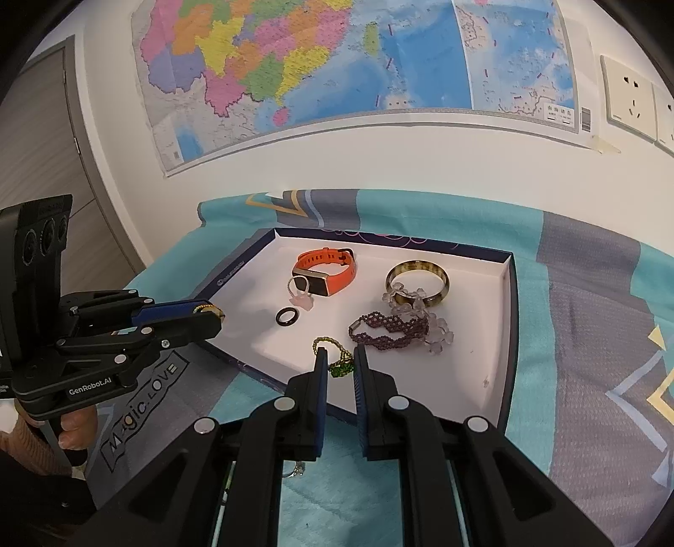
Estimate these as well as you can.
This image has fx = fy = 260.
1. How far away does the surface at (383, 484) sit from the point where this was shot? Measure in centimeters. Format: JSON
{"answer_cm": 12.1}
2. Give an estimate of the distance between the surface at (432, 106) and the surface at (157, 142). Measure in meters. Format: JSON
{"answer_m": 0.718}
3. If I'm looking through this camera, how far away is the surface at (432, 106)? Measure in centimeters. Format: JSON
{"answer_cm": 23.1}
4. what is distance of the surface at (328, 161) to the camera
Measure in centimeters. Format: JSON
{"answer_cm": 35.1}
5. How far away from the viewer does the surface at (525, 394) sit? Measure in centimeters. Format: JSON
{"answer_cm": 13.7}
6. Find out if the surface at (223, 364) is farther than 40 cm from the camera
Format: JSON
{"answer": false}
